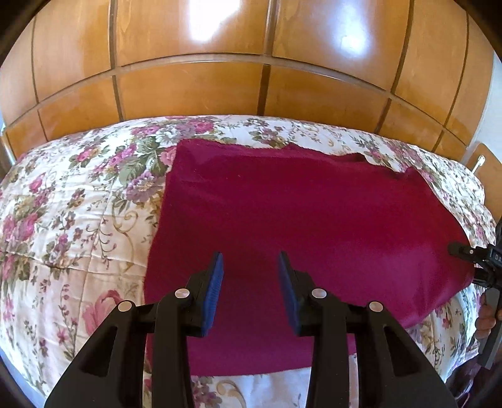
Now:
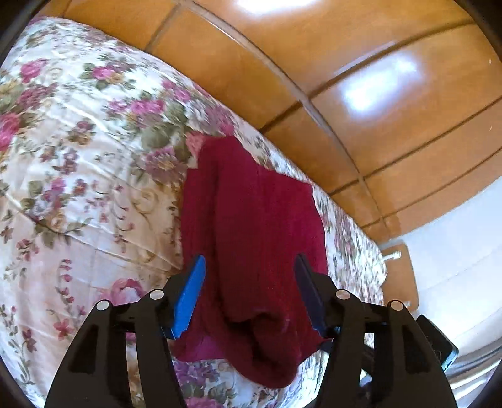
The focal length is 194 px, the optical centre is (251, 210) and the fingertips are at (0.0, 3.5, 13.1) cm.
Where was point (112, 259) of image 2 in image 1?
[98, 276]
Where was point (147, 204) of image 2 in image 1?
[127, 224]
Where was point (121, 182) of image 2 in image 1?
[107, 217]
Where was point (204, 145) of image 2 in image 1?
[176, 153]
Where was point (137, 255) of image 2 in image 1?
[118, 268]
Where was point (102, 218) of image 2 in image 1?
[92, 248]
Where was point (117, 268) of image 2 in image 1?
[101, 283]
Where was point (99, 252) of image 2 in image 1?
[89, 273]
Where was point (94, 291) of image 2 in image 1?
[83, 305]
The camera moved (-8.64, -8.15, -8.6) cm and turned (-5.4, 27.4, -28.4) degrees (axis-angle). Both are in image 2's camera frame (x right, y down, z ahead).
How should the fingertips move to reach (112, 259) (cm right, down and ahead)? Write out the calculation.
Same point in image 1: (98, 276)
Lens distortion: too large to triangulate
Depth by eye ≈ 13.9 cm
Right of the camera ≈ -12.6 cm
Down from the camera ≈ 4.5 cm
Offset = (right, down, depth) - fingertips = (-12.6, 4.5, 13.9) - (0.0, 3.5, 13.1) = (-12.6, 1.0, 0.8) cm
Between the fingers? no
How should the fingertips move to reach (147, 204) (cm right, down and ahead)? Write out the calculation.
Same point in image 1: (127, 224)
Lens distortion: too large to triangulate
Depth by eye ≈ 19.1 cm
Right of the camera ≈ -11.4 cm
Down from the camera ≈ -0.6 cm
Offset = (right, down, depth) - fingertips = (-11.4, -0.6, 19.1) - (0.0, 3.5, 13.1) = (-11.4, -4.1, 6.0) cm
Between the fingers? no
